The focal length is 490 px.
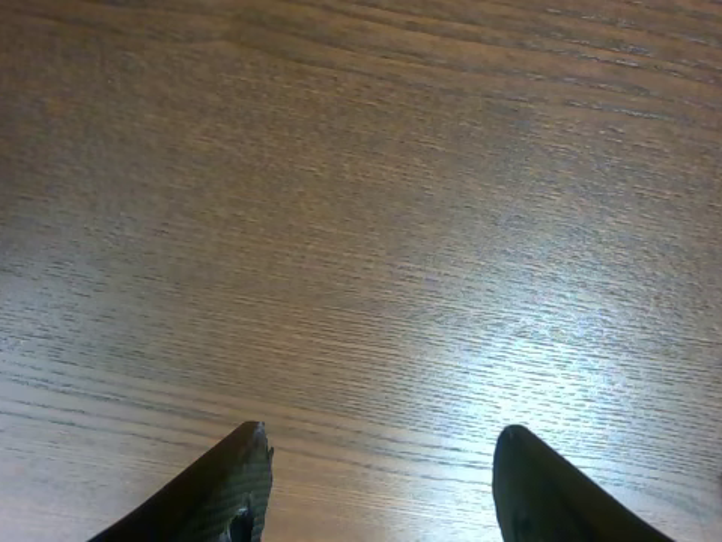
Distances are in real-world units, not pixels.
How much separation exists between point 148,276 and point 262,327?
46mm

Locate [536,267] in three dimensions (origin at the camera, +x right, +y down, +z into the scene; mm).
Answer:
(62, -1, 171)

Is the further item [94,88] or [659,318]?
[659,318]

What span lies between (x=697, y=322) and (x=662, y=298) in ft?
0.06

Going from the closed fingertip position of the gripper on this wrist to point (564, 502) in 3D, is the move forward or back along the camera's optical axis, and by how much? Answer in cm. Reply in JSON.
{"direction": "back", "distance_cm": 3.1}

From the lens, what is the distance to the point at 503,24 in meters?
0.14

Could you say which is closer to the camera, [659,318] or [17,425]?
[659,318]

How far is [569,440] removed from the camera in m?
0.21

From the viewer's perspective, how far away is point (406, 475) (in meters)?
0.23

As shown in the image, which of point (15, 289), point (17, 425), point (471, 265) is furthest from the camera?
point (17, 425)

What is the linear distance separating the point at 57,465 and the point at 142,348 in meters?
0.09

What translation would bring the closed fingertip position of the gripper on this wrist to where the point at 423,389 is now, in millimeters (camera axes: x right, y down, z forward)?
(22, 14, 106)

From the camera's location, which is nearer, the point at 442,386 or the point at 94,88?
the point at 94,88

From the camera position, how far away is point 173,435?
0.22 metres

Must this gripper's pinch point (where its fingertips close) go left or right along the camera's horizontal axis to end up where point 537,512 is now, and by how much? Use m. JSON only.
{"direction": "right", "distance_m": 0.023}

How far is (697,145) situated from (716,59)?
0.03 meters

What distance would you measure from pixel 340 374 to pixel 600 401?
108 millimetres

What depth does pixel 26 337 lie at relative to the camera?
204mm

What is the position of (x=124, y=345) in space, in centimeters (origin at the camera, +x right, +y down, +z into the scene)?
(-9.6, 3.0, 20.2)

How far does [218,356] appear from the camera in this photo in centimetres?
20.0

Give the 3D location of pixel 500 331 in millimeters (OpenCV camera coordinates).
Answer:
(53, 23, 185)

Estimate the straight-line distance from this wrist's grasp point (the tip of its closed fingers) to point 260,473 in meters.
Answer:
0.02

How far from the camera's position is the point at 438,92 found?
147 mm

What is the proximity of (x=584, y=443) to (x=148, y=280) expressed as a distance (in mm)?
192

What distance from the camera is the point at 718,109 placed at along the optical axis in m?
0.14

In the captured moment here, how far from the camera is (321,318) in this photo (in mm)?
188

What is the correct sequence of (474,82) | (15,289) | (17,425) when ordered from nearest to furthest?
(474,82)
(15,289)
(17,425)
